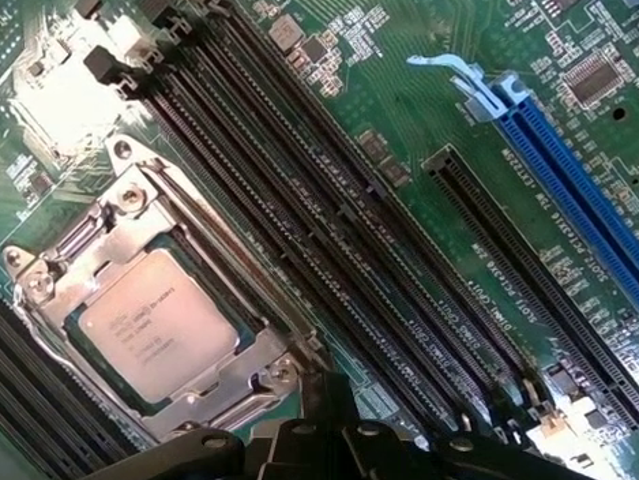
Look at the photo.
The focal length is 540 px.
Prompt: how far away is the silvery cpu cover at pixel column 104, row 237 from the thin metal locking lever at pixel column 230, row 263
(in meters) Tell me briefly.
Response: About 0.039 m apart.

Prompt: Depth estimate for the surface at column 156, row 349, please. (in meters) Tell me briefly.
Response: Its depth is about 0.162 m.

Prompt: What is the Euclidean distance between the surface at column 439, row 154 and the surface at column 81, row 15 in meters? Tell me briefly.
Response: 0.105 m or so.

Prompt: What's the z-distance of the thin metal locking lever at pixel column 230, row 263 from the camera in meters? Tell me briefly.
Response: It's roughly 0.155 m from the lens.

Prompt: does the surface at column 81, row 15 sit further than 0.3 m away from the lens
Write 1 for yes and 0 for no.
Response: 0

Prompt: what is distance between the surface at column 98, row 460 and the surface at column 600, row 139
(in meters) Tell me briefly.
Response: Best guess: 0.187 m.

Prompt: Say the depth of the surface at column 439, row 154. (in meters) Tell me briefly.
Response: About 0.140 m.

